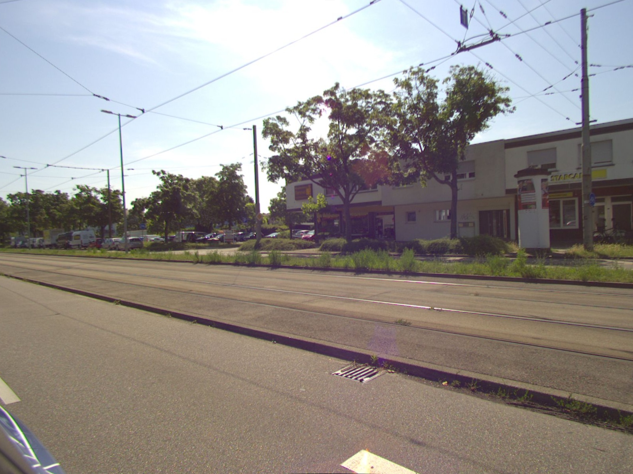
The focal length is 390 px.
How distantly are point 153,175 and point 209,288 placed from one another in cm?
4098

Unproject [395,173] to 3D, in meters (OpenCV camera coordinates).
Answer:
(5.83, -4.52, 28.87)

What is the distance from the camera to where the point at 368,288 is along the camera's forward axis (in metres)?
9.91

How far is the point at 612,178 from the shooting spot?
22.2 m

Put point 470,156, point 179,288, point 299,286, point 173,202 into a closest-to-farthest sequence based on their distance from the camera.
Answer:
point 299,286, point 179,288, point 470,156, point 173,202

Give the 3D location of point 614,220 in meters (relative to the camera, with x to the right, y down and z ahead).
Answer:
(18.98, -1.03, 24.41)

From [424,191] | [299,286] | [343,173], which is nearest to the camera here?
[299,286]

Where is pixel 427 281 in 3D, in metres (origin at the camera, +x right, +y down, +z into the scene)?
(3.06, 1.20, 10.72)

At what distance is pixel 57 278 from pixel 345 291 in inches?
505

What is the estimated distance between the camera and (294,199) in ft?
133

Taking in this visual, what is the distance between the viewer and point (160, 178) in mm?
48559

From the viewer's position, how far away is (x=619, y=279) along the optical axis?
27.9 feet

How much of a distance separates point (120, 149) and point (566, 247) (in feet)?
96.9

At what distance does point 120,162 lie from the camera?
29.1 meters

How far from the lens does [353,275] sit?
42.0 ft

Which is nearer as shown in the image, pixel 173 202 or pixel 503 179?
pixel 503 179

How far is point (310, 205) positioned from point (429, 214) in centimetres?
1054

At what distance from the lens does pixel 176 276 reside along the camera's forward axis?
15180 mm

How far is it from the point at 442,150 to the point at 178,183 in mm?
34142

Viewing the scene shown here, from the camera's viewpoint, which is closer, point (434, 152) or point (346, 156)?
point (434, 152)

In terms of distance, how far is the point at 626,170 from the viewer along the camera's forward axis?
2168cm

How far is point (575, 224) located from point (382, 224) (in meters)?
15.2

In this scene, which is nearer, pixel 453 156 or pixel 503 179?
pixel 453 156
